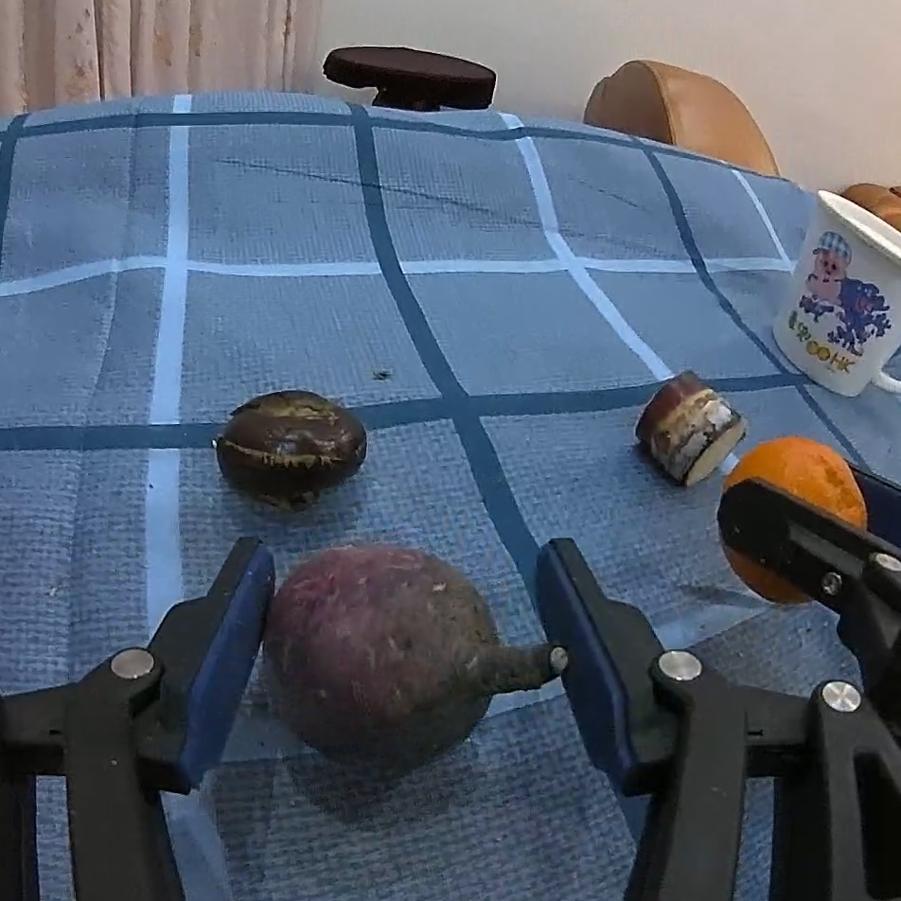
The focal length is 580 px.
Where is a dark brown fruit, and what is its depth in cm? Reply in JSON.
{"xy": [287, 447], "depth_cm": 15.8}
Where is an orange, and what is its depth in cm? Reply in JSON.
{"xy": [807, 468], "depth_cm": 12.1}
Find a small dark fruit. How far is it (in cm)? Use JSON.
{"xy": [386, 656], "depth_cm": 8.5}
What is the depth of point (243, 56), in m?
1.727
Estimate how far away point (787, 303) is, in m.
0.294
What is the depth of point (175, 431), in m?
0.186
